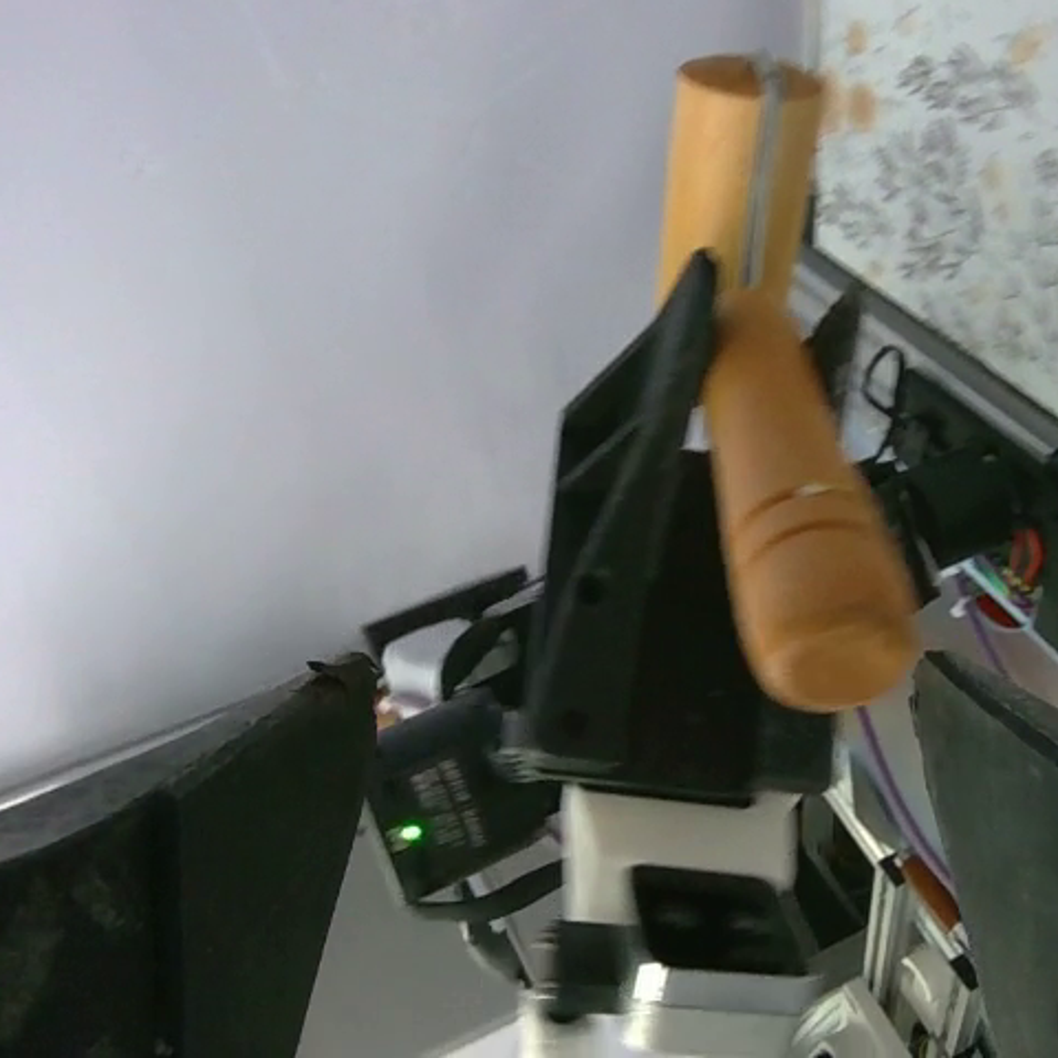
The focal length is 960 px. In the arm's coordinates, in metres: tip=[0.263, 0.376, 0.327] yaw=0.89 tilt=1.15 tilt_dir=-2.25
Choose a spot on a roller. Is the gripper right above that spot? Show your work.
Roller: pixel (818, 583)
Where the gripper would land: (788, 602)
Error right in the picture: about 0.000 m
Error up in the picture: about 0.003 m
Picture right, in the arm's axes = (cos(yaw), sin(yaw)) = (cos(0.89), sin(0.89)) = (0.629, 0.777)
Picture up, in the arm's axes = (-sin(yaw), cos(yaw)) = (-0.777, 0.629)
Move = error right * picture right + error up * picture up = 0.000 * (0.629, 0.777) + 0.003 * (-0.777, 0.629) = (-0.002, 0.002) m
Target = tip + move = (0.263, 0.376) + (-0.002, 0.002) = (0.261, 0.378) m
Length of the move = sqrt((-0.002)^2 + 0.002^2) = 0.003 m
Lined up (within 0.02 m)? 0.003 < 0.02, so yes
